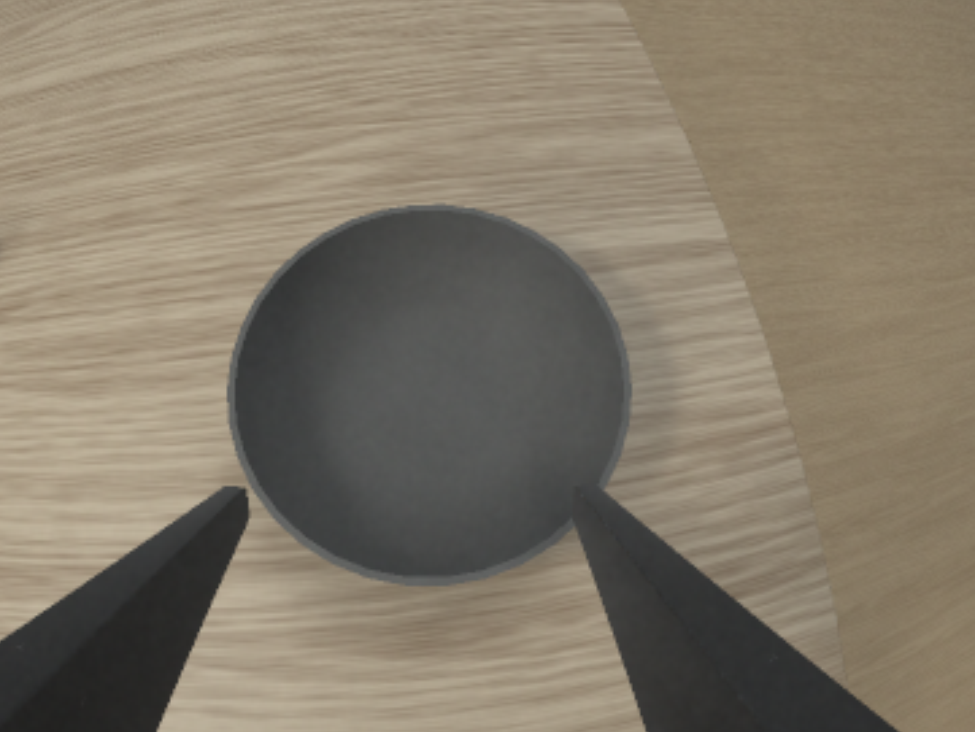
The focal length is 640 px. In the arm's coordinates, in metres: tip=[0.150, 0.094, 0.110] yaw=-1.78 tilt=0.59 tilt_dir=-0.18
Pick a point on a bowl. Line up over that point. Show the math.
Bowl: at (428, 395)
Going straight down, the gripper lands at: (426, 548)
Offset right in the picture ≈ 0.000 m
Offset up in the picture ≈ 0.068 m
Picture right, in the arm's axes = (cos(yaw), sin(yaw)) = (cos(-1.78), sin(-1.78)) = (-0.208, -0.978)
Picture up, in the arm's axes = (-sin(yaw), cos(yaw)) = (0.978, -0.208)
Move = offset right * picture right + offset up * picture up = 0.000 * (-0.208, -0.978) + 0.068 * (0.978, -0.208) = (0.067, -0.014) m
Target = tip + move = (0.150, 0.094) + (0.067, -0.014) = (0.217, 0.080) m
Length of the move = sqrt(0.067^2 + (-0.014)^2) = 0.068 m
Lined up before moving (within 0.02 m)? 0.068 >= 0.02, so no
